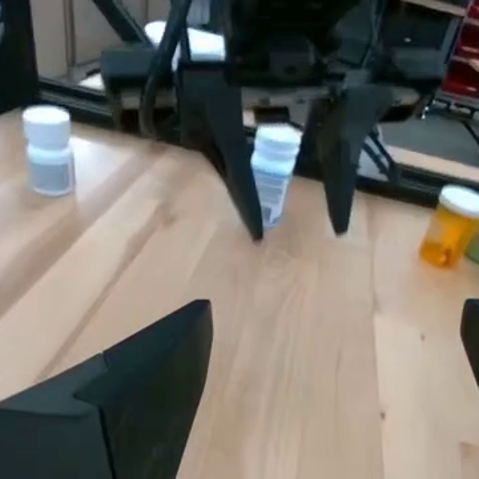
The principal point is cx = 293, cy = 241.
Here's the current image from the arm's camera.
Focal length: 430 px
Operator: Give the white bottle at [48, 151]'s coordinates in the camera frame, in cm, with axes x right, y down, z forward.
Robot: (-20.0, -7.4, 34.6)
